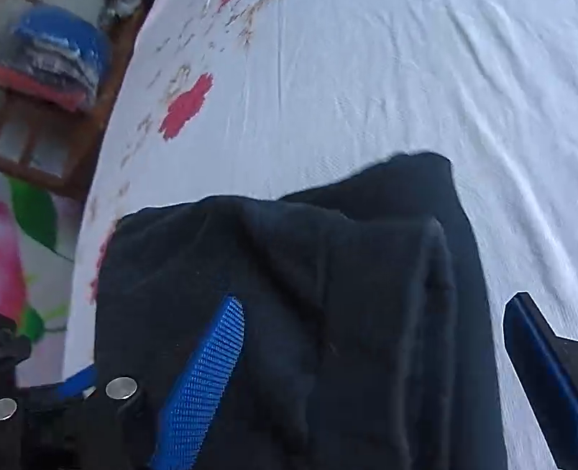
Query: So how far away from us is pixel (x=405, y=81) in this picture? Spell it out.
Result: Twenty-five centimetres.
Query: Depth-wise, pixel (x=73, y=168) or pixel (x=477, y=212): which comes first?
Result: Pixel (x=477, y=212).
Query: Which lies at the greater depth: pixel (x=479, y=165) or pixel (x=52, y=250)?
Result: Pixel (x=52, y=250).
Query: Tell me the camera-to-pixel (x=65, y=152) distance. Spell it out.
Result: One hundred thirty-three centimetres.
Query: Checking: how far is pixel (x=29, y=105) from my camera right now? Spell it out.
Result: One hundred twenty-seven centimetres.
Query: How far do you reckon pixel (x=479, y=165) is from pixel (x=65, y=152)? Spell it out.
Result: One hundred forty-three centimetres.
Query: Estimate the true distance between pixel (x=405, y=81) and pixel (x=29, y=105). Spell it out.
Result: One hundred forty-three centimetres.
